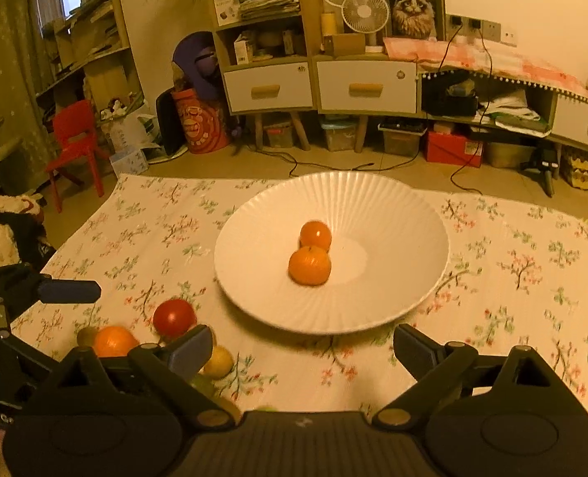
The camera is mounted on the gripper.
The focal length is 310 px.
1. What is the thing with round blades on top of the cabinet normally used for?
Blowing air to cool people
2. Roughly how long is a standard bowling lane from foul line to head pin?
About 18 metres (60 feet)
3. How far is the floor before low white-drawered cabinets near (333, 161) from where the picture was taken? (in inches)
About 46.8 inches
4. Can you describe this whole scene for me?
A table with a floral cloth holds a large white bowl with two orange fruits in it, and more small round fruits or vegetables lie nearby. Dark gripper parts reach in from the bottom of the view. Behind the table is a cluttered room with low cabinets, storage boxes, a small fan and a red chair.
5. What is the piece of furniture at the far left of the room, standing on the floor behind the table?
It's a small red chair.
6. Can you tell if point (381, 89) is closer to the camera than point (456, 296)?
No
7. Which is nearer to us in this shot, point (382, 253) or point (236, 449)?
Point (236, 449)
